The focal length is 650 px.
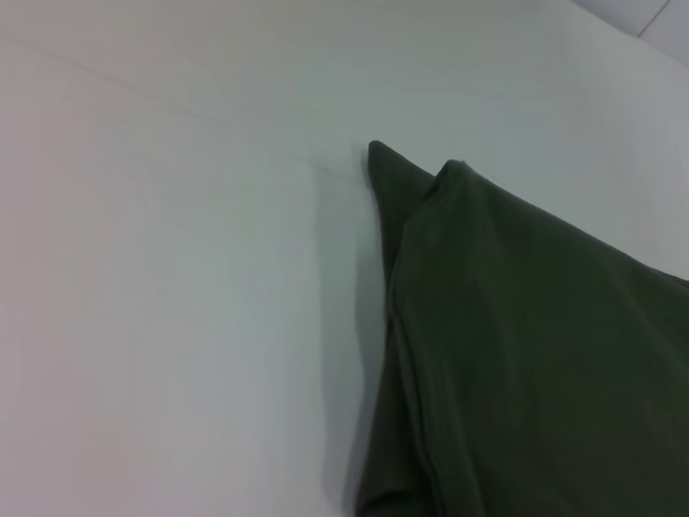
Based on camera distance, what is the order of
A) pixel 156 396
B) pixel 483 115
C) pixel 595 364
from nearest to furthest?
1. pixel 156 396
2. pixel 595 364
3. pixel 483 115

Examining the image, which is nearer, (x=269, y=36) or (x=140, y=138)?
(x=140, y=138)

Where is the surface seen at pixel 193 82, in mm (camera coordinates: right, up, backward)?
(-67, 84, -307)

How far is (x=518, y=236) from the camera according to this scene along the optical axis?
0.35 m

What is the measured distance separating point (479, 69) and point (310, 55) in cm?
17.2

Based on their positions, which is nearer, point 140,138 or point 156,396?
point 156,396

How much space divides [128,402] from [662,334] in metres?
0.28

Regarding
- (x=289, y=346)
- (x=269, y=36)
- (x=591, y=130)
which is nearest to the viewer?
(x=289, y=346)

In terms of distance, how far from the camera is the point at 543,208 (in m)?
0.39

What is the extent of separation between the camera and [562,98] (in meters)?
0.55

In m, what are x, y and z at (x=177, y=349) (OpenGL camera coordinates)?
(-0.050, -0.027, -0.205)

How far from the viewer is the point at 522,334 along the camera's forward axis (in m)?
0.29

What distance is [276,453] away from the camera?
19.7cm

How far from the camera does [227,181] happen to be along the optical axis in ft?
0.89

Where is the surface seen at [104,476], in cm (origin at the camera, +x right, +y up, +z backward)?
(-5.9, -5.5, -16.9)

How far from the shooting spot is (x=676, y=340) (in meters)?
0.35

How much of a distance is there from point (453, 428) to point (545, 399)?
0.06 meters

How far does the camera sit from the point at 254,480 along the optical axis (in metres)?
0.19

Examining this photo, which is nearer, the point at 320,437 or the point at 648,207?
the point at 320,437

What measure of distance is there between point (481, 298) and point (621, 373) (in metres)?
0.08

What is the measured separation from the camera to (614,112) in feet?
1.93

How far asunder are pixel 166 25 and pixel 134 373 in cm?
20.4

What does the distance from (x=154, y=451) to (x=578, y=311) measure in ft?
0.73
